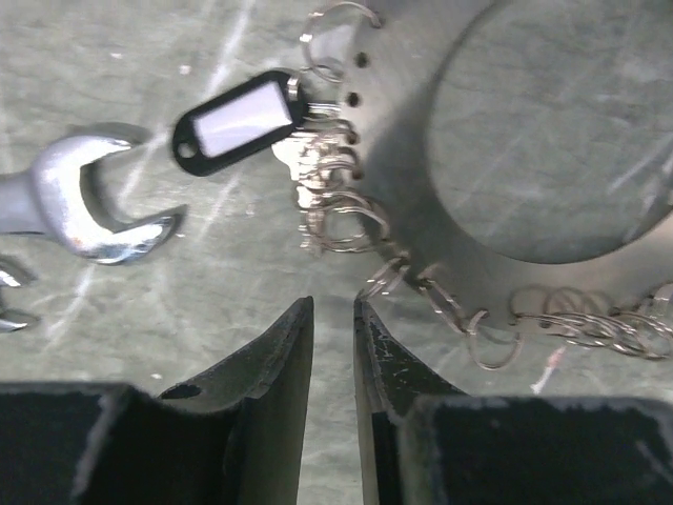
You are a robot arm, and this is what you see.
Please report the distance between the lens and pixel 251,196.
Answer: 6.3 inches
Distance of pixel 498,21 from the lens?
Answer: 5.1 inches
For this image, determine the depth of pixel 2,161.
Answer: 6.6 inches
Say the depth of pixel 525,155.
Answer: 5.6 inches
